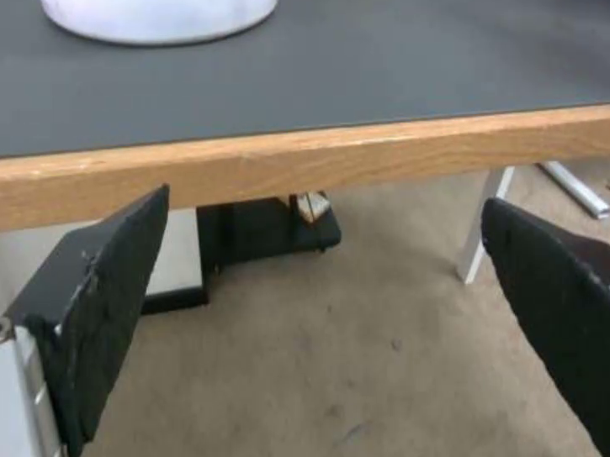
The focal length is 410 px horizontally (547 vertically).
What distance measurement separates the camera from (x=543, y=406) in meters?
1.01

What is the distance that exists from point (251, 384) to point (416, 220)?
77.0 cm

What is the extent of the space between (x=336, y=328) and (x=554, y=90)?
2.950ft

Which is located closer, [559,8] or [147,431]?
[559,8]

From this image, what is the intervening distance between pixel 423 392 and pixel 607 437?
39.17 inches

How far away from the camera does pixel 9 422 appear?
0.208 feet

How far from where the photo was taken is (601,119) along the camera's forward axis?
0.866 ft

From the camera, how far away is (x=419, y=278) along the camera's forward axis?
128.0 centimetres

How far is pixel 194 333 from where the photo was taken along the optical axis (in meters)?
1.09

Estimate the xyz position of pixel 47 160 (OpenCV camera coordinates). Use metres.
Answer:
(-0.123, -0.025, 0.190)

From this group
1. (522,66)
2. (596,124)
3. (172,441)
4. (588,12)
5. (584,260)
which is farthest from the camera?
(172,441)

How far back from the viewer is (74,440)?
0.08 meters

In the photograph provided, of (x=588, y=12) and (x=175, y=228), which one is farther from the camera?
(x=175, y=228)

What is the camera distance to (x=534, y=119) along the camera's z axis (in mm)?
254

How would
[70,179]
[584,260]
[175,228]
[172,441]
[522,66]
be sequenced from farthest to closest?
[175,228] → [172,441] → [522,66] → [70,179] → [584,260]

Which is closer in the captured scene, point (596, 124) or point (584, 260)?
point (584, 260)

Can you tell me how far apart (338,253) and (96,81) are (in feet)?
3.67

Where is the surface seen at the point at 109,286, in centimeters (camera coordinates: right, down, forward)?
(-4.6, 1.0, 9.6)

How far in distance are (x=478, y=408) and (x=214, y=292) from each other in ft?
2.38

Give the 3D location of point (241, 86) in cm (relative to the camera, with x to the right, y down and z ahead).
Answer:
(-4.0, -6.6, 25.1)

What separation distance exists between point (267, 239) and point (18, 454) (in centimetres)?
120.3

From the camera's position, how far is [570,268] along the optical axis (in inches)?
3.53

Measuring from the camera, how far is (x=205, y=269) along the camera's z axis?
119.2 cm
